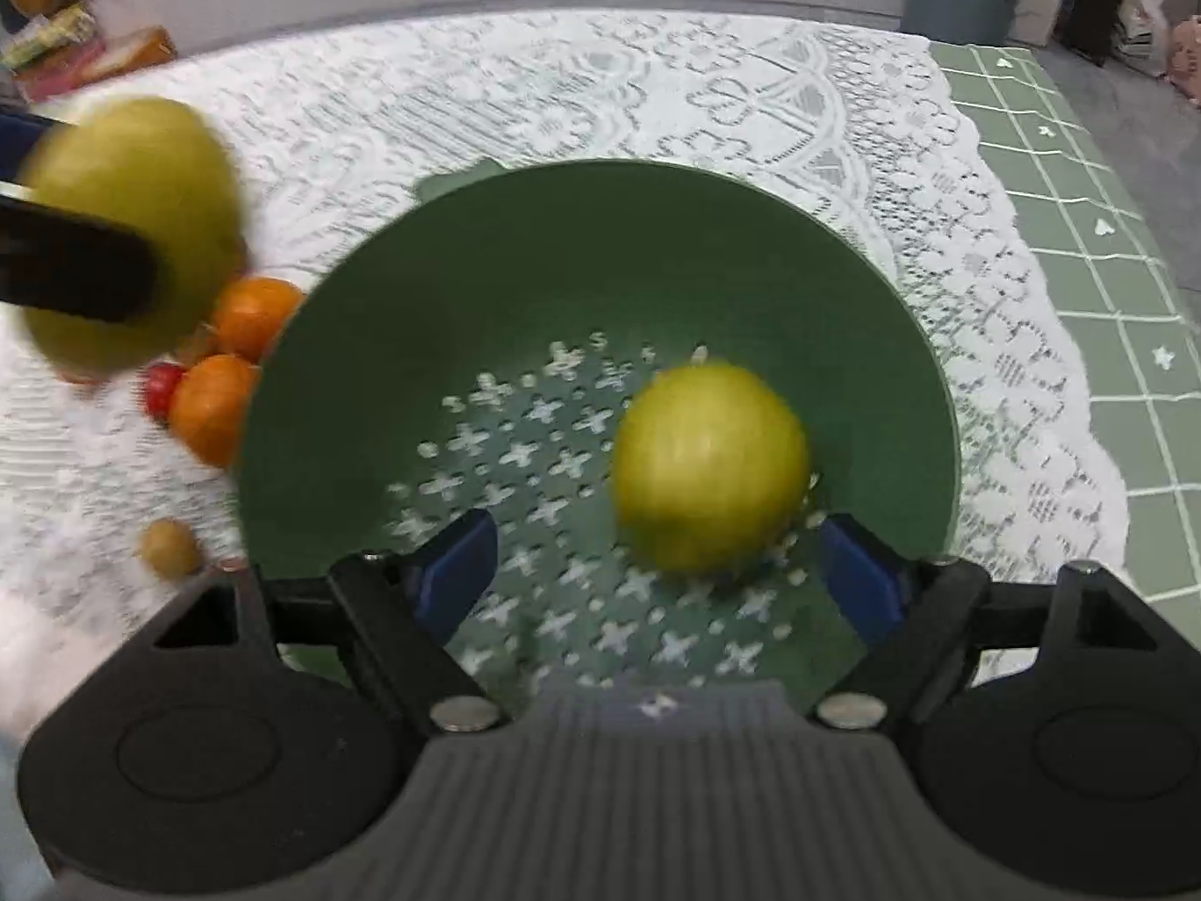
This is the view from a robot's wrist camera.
### Do you think the yellow-green fruit at [711, 467] is too wide for the gripper fingers if they open to 0.03 m?
A) Yes
B) No
A

### Using the wrist camera's axes, express the position of the yellow-green fruit at [711, 467] relative to the green bowl at [472, 356] as left/right, up/down and forward/back distances.
A) right 0.088 m; up 0.032 m; back 0.070 m
B) right 0.088 m; down 0.032 m; back 0.070 m
C) left 0.088 m; down 0.032 m; back 0.070 m
D) left 0.088 m; up 0.032 m; back 0.070 m
B

